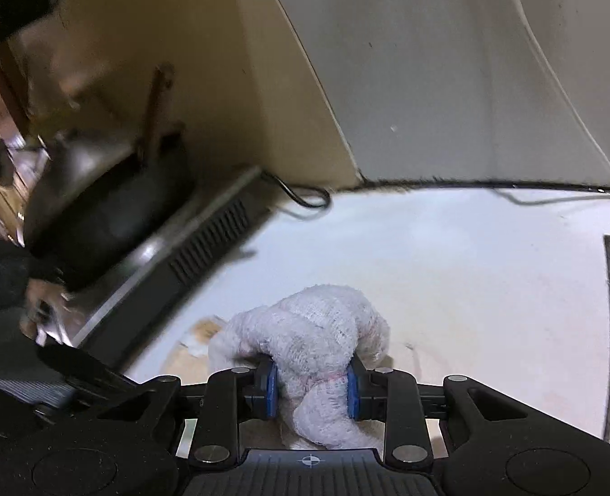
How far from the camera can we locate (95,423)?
5.7cm

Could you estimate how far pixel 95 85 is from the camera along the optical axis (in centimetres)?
61.7

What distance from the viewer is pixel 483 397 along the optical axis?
0.235 ft

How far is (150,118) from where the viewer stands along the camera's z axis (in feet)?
0.969

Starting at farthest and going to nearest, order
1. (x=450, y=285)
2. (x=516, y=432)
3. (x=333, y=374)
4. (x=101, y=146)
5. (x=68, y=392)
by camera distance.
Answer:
(x=101, y=146)
(x=450, y=285)
(x=68, y=392)
(x=333, y=374)
(x=516, y=432)

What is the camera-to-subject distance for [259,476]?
49mm

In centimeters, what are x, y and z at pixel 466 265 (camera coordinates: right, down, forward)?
(14.3, 1.4, 27.6)

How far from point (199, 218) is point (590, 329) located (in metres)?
0.414

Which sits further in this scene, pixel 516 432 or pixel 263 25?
pixel 263 25

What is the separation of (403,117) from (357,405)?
34.6 centimetres

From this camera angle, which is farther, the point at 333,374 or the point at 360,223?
the point at 360,223

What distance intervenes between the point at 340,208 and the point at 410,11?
269mm

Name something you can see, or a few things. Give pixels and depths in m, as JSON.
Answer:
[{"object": "bunched white cloth", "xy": [311, 337], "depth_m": 0.115}]

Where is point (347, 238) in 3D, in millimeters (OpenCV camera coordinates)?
(49, -11, 388)

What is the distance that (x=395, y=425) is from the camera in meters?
0.064

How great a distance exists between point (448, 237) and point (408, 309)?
0.097 meters

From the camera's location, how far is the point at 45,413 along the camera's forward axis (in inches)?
4.20

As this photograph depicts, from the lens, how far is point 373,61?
1.076ft
